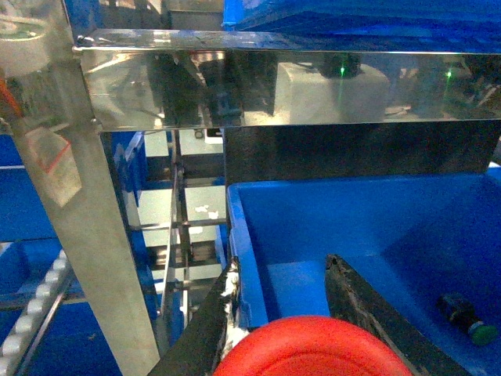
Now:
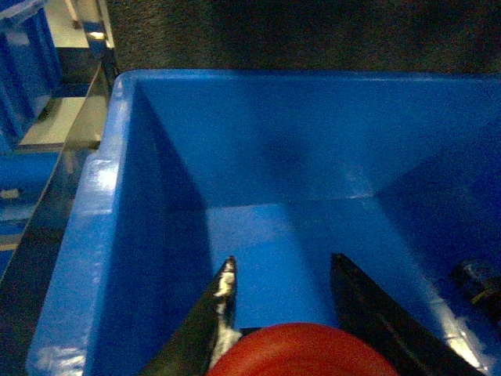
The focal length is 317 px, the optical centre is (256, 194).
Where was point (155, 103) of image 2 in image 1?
[245, 200]
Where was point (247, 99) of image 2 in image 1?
[296, 196]
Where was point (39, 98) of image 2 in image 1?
[138, 192]
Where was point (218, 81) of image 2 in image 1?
[280, 187]
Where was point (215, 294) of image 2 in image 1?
on the gripper
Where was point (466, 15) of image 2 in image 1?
[418, 145]
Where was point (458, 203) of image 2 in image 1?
[441, 258]
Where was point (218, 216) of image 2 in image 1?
[275, 269]
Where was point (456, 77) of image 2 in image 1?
[420, 177]
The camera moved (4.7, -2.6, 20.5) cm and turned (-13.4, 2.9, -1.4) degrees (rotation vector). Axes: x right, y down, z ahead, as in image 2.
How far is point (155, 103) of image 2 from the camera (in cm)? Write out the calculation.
Match in image 1: (245, 200)
Lens distortion: small
With the camera's turn undone = (245, 200) rotated by (13.4, -2.9, 1.4) degrees = (229, 124)
Parallax in x = 229 - 155 = 74 px
Pixels from centre = 229 - 256 = -27 px
Depth = (focal length × move right - pixels from centre × move ahead) / parallax = (317 × 4.7 - (-27) × 20.5) / 74 = (1489.9 - (-553.5)) / 74 = 2043.4 / 74 = 27.6 cm
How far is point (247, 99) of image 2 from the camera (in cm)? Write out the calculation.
Match in image 1: (296, 196)
Lens distortion: small
With the camera's turn undone = (296, 196) rotated by (13.4, -2.9, 1.4) degrees = (281, 122)
Parallax in x = 281 - 247 = 34 px
Pixels from centre = 281 - 256 = 25 px
Depth = (focal length × move right - pixels from centre × move ahead) / parallax = (317 × 4.7 - 25 × 20.5) / 34 = (1489.9 - 512.5) / 34 = 977.4 / 34 = 28.7 cm
